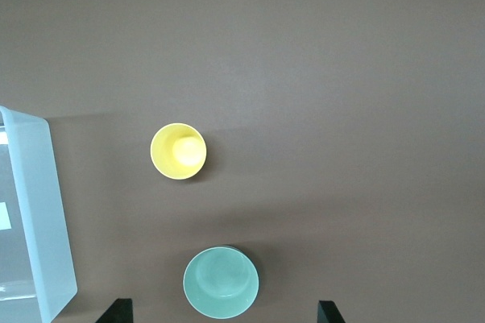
### Which sideways direction is away from the bowl at (221,282) for the gripper, left or right?
right

### Measured from the camera's view, what's the offset of the bowl at (221,282) from the cup at (177,151) in left/right, up/down and forward/back? (in inches)
2.6in right / 8.8in down / 1.5in forward

